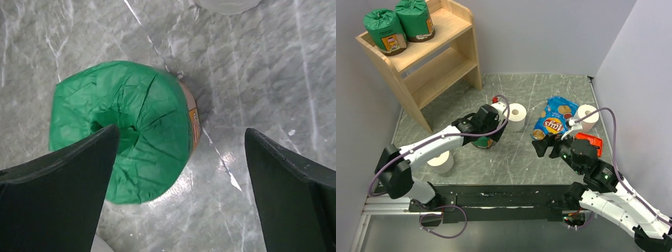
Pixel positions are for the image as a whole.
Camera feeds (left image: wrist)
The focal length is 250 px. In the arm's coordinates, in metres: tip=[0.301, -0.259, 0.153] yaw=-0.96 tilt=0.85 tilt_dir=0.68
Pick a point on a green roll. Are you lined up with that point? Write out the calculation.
Green roll: at (134, 120)
Where the gripper would land if lowered vertically: (186, 125)
Offset right in the image ≈ -0.037 m
Offset up in the image ≈ 0.003 m
Image right, in the arm's axes = (cos(yaw), sin(yaw)) = (cos(-0.96), sin(-0.96)) = (0.574, -0.819)
Image up, in the arm's axes = (-sin(yaw), cos(yaw)) = (0.819, 0.574)
Move = offset right × image right + offset up × image up = -0.037 × (0.574, -0.819) + 0.003 × (0.819, 0.574) = (-0.019, 0.032) m
New position = tip + move = (0.301, -0.259) + (-0.019, 0.032) = (0.282, -0.227) m
Distance to move = √((-0.019)² + 0.032²) = 0.037 m
Lined up (within 0.02 m)? 0.037 ≥ 0.02, so no
